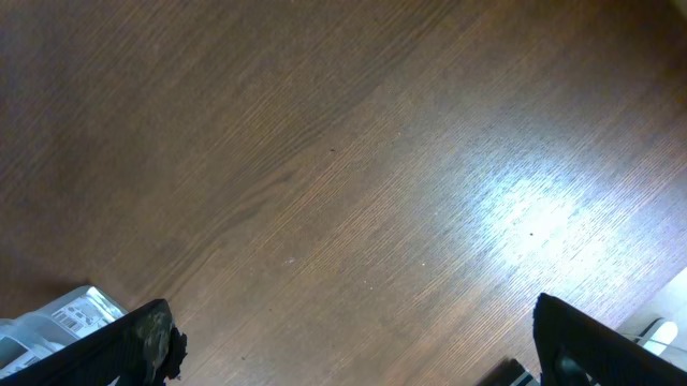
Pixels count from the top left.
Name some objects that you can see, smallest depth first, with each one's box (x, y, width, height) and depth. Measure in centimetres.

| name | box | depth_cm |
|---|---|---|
| white plastic object | [0, 286, 127, 92] | 25.0 |
| white plastic object | [638, 318, 40, 38] | 39.1 |

